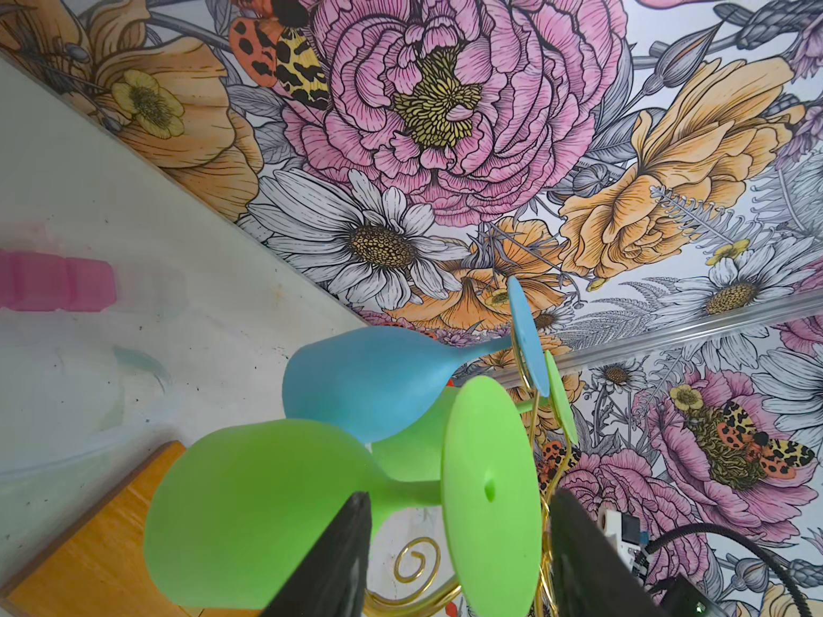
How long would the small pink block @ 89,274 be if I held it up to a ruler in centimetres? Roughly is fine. 4 cm
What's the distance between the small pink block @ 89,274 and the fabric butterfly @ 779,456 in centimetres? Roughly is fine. 108 cm
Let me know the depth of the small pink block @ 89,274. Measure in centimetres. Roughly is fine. 29 cm
